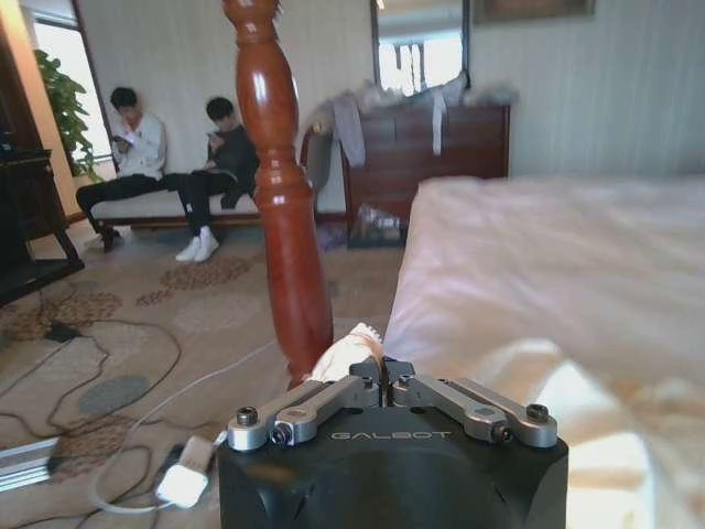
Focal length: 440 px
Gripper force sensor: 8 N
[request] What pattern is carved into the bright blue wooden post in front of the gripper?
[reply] The turned wooden post is reddish-brown, not bright blue.
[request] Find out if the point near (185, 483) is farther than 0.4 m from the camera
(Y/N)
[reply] Y
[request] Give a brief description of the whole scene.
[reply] A robot gripper is in the foreground of a carpeted bedroom, next to a large bed with pale bedding and a polished wooden post. Cables lie across the patterned floor on the left. In the background, two people sit looking down at their phones, near a dark wooden piece of furniture with clothes piled on top.
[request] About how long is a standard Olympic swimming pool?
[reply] A standard Olympic swimming pool is 50 metres long.
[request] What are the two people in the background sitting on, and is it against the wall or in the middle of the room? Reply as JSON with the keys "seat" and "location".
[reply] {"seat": "bench", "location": "against the wall"}
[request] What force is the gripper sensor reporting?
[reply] The gripper force sensor is reporting 8 N.
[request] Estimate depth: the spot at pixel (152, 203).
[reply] 3.24 m
